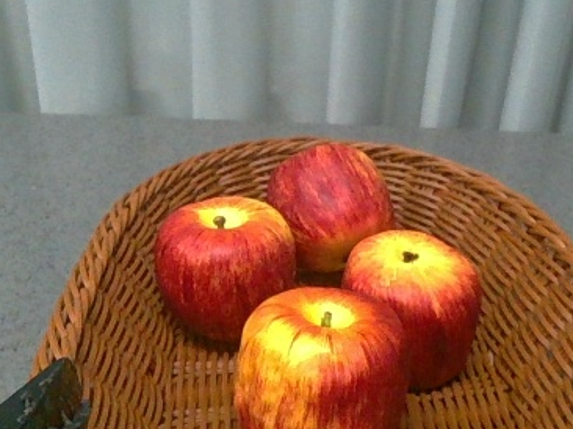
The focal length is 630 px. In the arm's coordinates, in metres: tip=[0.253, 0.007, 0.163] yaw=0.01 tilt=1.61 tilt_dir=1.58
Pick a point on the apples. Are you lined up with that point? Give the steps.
Apples: at (321, 376)
Going straight down, the gripper lands: below the image
Gap right in the image ~ 0.011 m
Gap up in the image ~ 0.097 m
Image right, in the arm's axes = (cos(yaw), sin(yaw)) = (cos(0.01), sin(0.01)) = (1.000, 0.010)
Image up, in the arm's axes = (-sin(yaw), cos(yaw)) = (-0.010, 1.000)
Move = gap right * image right + gap up * image up = 0.011 * (1.000, 0.010) + 0.097 * (-0.010, 1.000) = (0.010, 0.097) m
Target = tip + move = (0.253, 0.007) + (0.010, 0.097) = (0.263, 0.104) m
Distance to move = sqrt(0.010**2 + 0.097**2) = 0.098 m
Lined up (within 0.02 m)? 0.098 >= 0.02, so no
